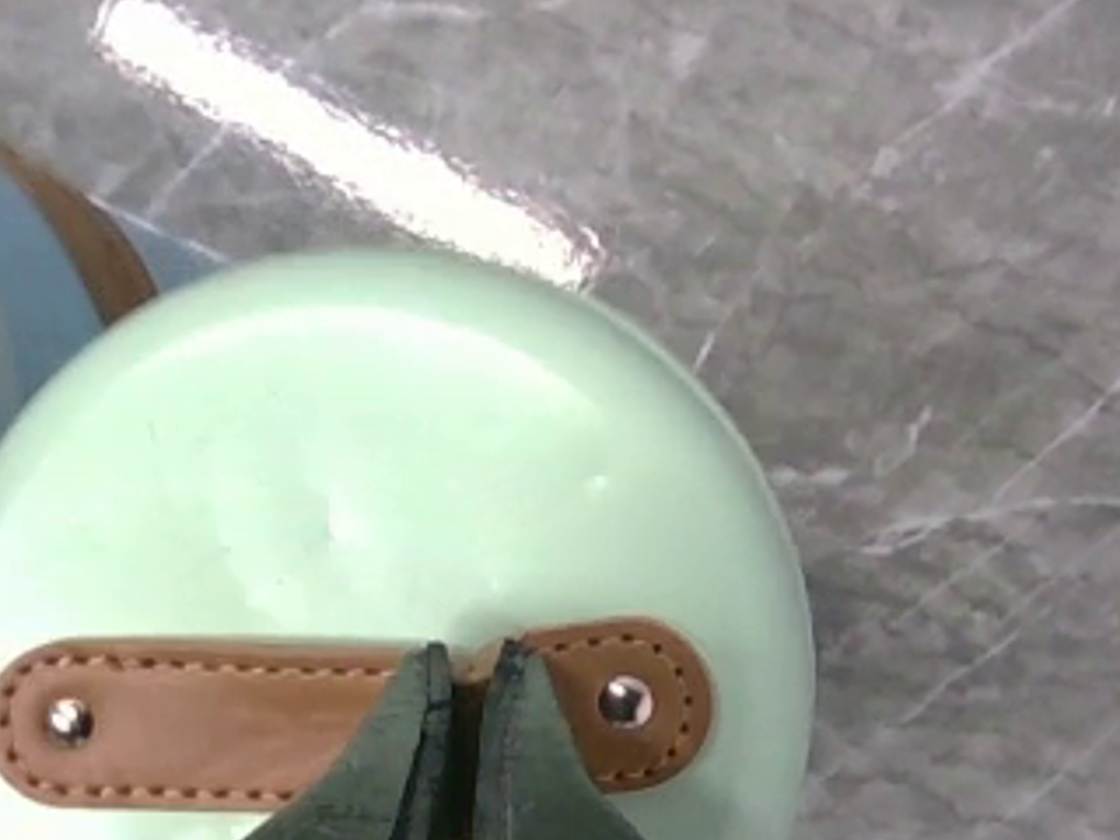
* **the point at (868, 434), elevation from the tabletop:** 0.0 in.
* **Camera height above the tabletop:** 13.1 in.
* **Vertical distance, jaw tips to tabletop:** 7.3 in.
